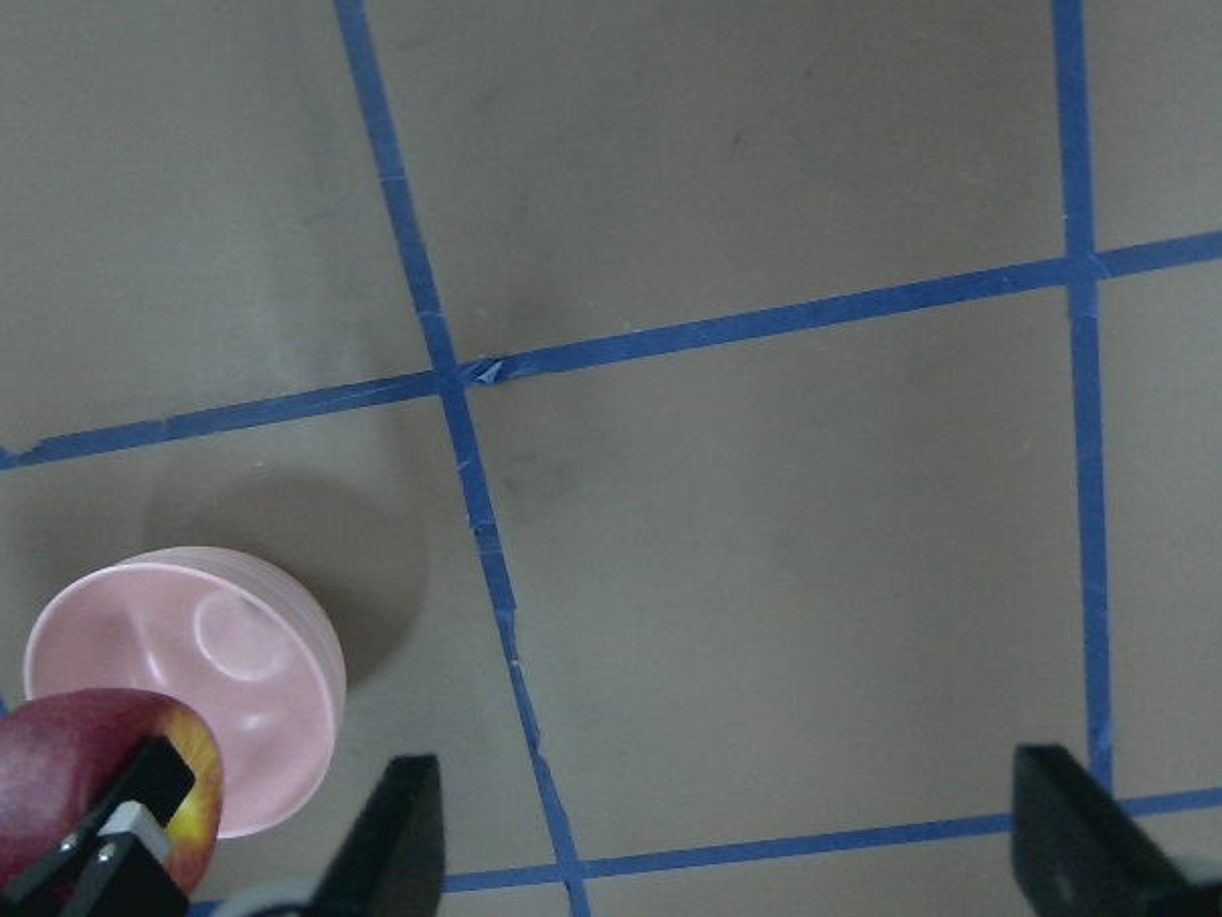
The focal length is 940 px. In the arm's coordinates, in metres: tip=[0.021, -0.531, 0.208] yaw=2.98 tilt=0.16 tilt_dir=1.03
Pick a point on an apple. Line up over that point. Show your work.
Apple: pixel (69, 743)
Where the gripper would land: (717, 448)
Offset right in the picture ≈ -0.204 m
Offset up in the picture ≈ -0.067 m
Picture right, in the arm's axes = (cos(yaw), sin(yaw)) = (cos(2.98), sin(2.98)) = (-0.987, 0.161)
Picture up, in the arm's axes = (-sin(yaw), cos(yaw)) = (-0.161, -0.987)
Move = offset right × picture right + offset up × picture up = -0.204 × (-0.987, 0.161) + (-0.067) × (-0.161, -0.987) = (0.212, 0.033) m
Target = tip + move = (0.021, -0.531) + (0.212, 0.033) = (0.233, -0.498) m
Length of the move = √(0.212² + 0.033²) = 0.215 m
Already lined up (within 0.02 m)? 0.215 ≥ 0.02, so no
